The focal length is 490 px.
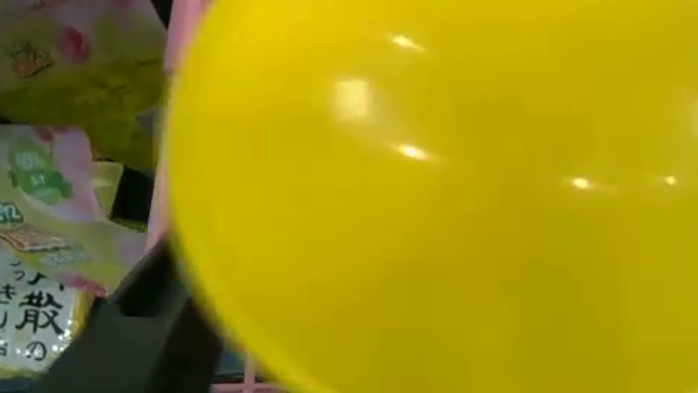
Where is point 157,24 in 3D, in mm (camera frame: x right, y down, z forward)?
(-106, -96, 278)

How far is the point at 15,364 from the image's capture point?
16.50 inches

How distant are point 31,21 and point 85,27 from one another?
2.8 centimetres

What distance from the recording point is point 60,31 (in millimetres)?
284

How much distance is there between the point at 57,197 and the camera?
0.243m

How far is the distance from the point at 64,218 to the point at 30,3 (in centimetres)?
12.1

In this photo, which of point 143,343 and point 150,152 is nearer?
point 143,343

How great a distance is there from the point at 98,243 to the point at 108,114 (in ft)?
0.353

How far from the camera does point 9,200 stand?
0.872 feet

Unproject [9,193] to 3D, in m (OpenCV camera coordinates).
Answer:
(-0.173, -0.002, 0.261)

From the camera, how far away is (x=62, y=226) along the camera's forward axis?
0.260m

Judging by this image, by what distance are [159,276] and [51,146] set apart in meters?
0.181

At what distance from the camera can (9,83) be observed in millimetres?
314

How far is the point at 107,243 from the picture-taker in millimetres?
269

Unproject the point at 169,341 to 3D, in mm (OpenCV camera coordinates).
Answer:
(-28, 23, 78)

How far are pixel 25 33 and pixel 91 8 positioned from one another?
0.046 m

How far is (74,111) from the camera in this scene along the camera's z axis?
333mm

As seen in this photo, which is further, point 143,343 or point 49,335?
point 49,335

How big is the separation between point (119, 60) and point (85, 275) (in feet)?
0.468

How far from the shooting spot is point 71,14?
0.904ft
